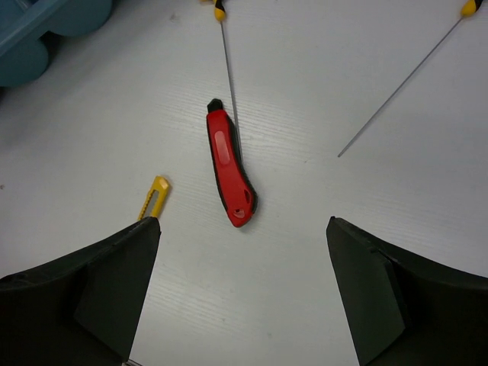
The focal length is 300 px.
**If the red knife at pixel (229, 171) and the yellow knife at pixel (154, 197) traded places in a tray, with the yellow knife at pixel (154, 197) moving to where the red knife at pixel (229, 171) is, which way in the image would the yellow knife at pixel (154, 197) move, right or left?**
right

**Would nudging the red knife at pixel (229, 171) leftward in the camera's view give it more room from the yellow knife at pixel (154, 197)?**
no

